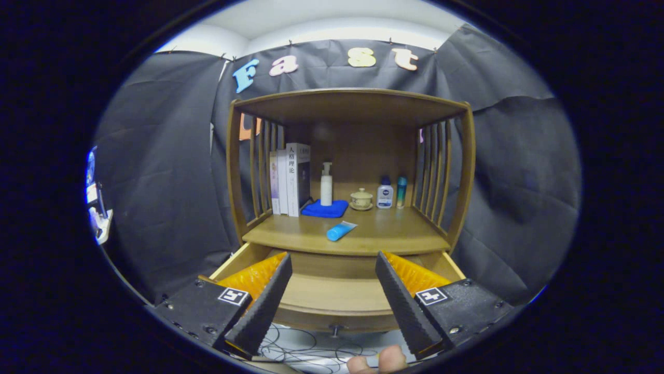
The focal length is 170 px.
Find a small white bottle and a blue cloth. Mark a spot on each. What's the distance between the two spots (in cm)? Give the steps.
Small white bottle: at (386, 191), depth ≈ 60.7 cm
Blue cloth: at (314, 209), depth ≈ 55.0 cm
Difference across the image ≈ 26.8 cm
Depth difference = 60.7 - 55.0 = 5.7 cm
Total distance = sqrt(difference across the image^2 + depth difference^2) = sqrt(26.8^2 + 5.7^2) = 27.4 cm
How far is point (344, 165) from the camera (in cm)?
63.8
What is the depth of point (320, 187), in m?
0.67
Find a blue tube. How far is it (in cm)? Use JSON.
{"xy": [340, 230], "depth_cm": 38.5}
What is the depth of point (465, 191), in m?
0.28
